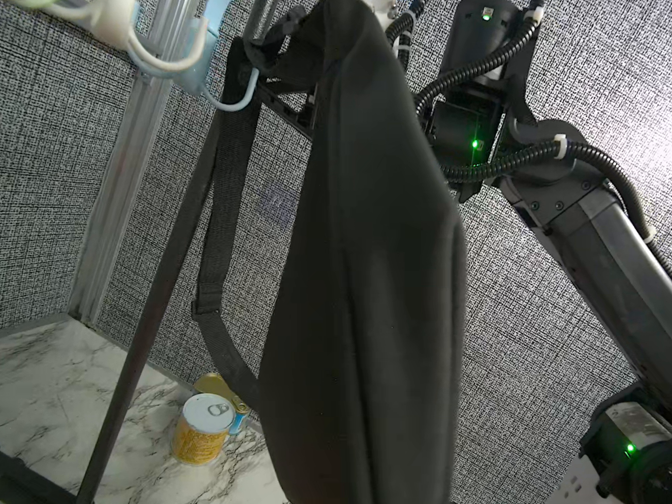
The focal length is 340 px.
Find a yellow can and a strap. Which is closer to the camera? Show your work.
Yellow can: pixel (201, 428), depth ~ 47.5 cm
Strap: pixel (238, 123), depth ~ 26.3 cm
Comparison: 26.3 < 47.5
Closer: strap
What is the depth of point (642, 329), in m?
0.26
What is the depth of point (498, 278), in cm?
58.1
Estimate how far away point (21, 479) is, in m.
0.36
